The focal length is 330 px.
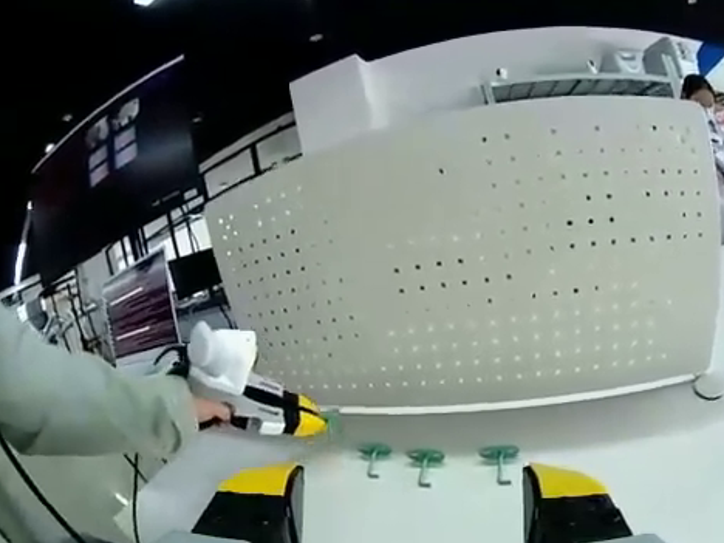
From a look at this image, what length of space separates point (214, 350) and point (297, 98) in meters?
3.071

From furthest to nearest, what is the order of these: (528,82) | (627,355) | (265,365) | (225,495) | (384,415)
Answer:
(528,82), (265,365), (384,415), (627,355), (225,495)

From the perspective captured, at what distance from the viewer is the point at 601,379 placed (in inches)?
12.41

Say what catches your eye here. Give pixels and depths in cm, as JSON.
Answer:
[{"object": "upright pegboard", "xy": [512, 260], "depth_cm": 33.2}]

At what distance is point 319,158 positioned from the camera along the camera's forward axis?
389 mm

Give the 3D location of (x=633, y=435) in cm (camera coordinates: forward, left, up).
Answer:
(23.2, -29.6, -17.3)

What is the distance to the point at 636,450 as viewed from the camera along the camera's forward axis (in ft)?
0.693

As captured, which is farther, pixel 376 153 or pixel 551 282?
pixel 376 153

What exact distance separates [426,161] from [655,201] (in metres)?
0.267

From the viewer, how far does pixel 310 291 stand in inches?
17.40

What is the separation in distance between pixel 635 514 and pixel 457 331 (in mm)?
290

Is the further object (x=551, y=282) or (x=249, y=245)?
(x=249, y=245)

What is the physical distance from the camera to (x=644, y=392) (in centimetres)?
28.6

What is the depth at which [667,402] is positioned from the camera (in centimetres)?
24.6

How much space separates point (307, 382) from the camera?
48.8cm

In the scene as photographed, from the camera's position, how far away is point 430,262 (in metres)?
0.369

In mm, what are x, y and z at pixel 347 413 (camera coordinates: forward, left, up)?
(471, 27, -217)

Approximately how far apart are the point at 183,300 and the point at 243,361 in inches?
111.27
